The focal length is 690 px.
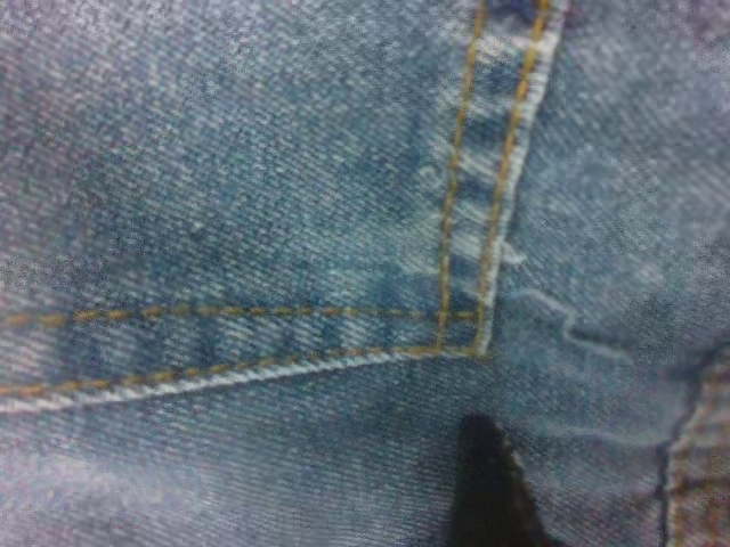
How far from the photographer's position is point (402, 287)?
113 millimetres

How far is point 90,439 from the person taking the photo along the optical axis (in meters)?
0.107

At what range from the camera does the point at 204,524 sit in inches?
4.40

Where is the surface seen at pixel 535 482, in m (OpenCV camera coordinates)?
(0.031, 0.036, 0.124)

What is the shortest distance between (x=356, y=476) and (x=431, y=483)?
0.013m

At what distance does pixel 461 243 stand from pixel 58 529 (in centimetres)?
7.7

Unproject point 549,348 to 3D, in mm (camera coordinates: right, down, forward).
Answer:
(33, 12, 121)

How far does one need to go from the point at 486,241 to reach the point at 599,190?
2.0 cm

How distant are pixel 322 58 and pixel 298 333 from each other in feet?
0.137

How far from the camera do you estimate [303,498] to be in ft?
0.376

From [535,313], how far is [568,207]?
0.019m

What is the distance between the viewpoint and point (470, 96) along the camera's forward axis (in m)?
0.103

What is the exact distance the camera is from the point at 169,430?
10.9cm

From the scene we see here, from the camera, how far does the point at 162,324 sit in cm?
10.6

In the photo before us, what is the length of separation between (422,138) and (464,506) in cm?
5.4

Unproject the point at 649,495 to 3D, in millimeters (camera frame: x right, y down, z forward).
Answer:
(54, 40, 129)

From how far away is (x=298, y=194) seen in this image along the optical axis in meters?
0.105

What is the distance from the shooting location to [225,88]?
101 mm
